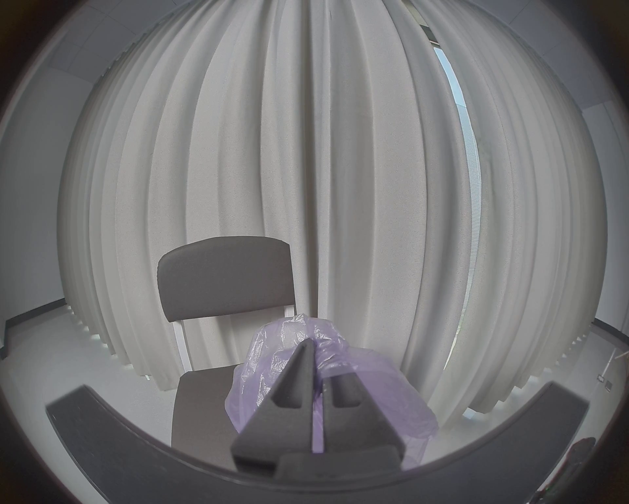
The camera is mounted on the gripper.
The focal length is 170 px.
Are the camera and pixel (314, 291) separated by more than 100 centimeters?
No.
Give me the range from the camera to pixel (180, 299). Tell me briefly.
The z-distance from the camera to pixel (180, 299) is 35.1 centimeters.
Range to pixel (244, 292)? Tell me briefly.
Pixel (244, 292) lies at roughly 43.4 centimeters from the camera.
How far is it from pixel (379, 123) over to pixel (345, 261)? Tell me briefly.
Pixel (379, 123) and pixel (345, 261) sit about 37.9 centimeters from each other.
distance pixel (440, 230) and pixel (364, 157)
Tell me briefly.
The estimated distance from pixel (364, 157) to pixel (440, 230) is 25.9 centimeters.
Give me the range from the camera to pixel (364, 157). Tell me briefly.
The distance between the lens and pixel (364, 157) is 38.0 centimeters.
